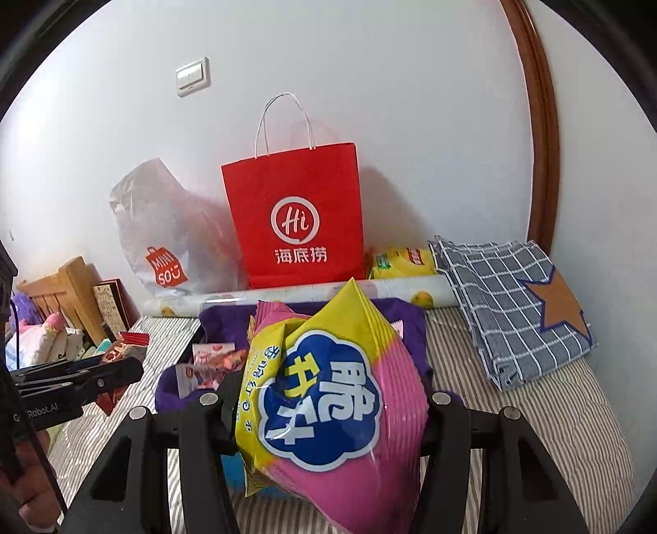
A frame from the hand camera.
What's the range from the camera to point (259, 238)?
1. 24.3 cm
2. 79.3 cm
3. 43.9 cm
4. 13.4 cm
3.
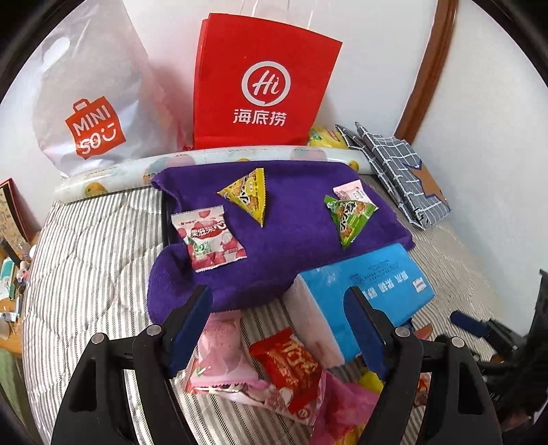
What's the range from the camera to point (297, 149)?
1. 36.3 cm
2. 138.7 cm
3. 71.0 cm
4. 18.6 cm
1.
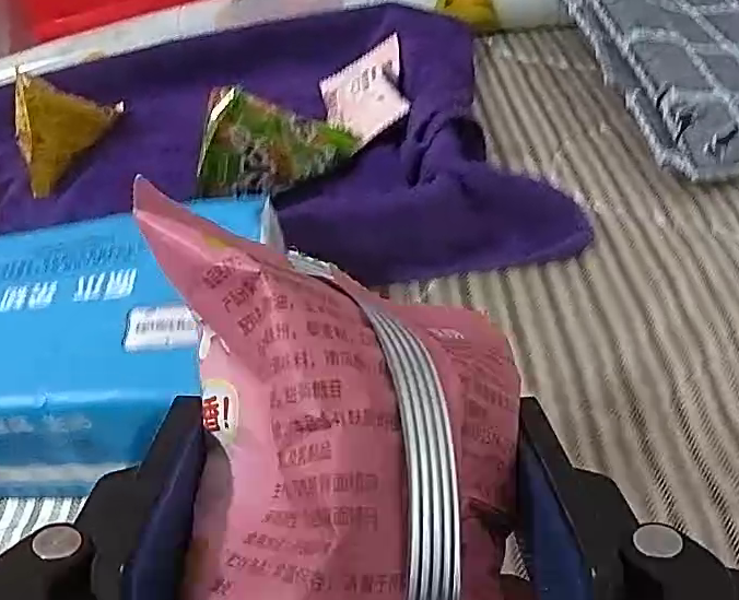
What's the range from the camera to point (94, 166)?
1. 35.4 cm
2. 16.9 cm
1.
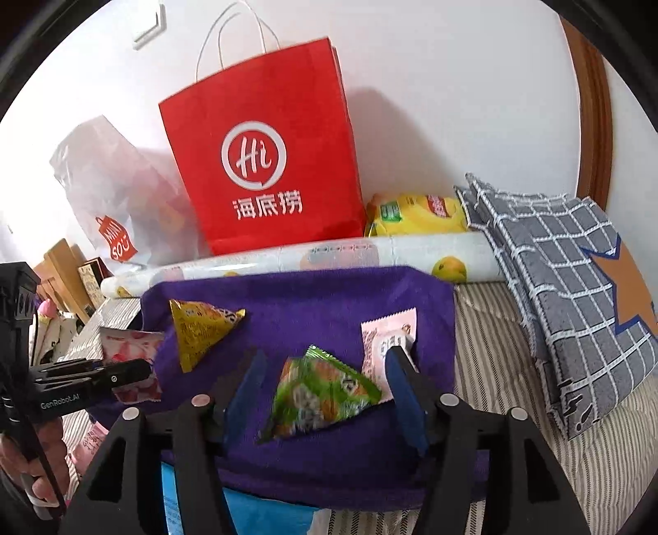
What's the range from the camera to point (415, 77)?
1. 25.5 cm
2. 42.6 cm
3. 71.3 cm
1.
